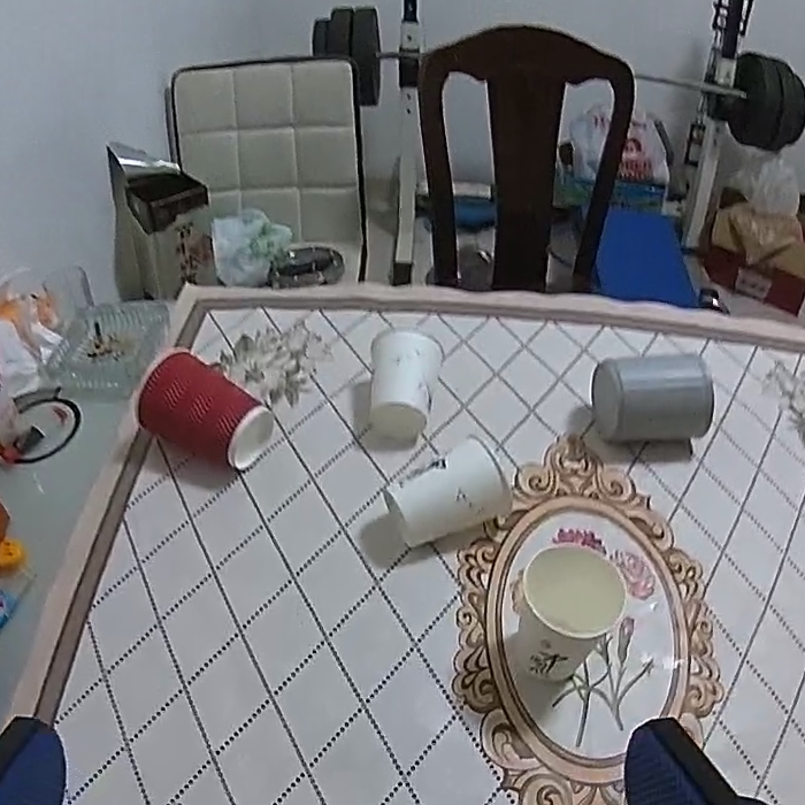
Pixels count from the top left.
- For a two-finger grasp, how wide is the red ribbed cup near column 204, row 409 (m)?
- Approx. 0.078 m.
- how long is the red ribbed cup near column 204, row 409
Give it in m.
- Approx. 0.114 m.
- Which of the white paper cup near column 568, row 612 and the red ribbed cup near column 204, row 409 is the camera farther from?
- The red ribbed cup.
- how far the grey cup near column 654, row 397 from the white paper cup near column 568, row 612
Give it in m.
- Approx. 0.237 m.
